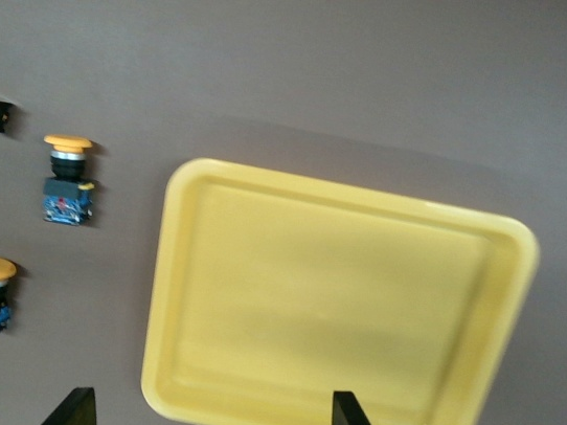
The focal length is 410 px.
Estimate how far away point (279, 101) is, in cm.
36.1
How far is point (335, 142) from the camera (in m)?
0.367
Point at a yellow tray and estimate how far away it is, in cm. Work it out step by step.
Location: (301, 288)
Opposite edges: (155, 282), (503, 350)
Span in the image = √((503 − 155)² + (350 − 282)²) = 355 px
Physical span ≈ 33.3 cm
Distance from the camera = focal length × physical span ÷ span in the image = 410 × 33.3 ÷ 355 = 38.5 cm
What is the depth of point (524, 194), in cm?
36.7
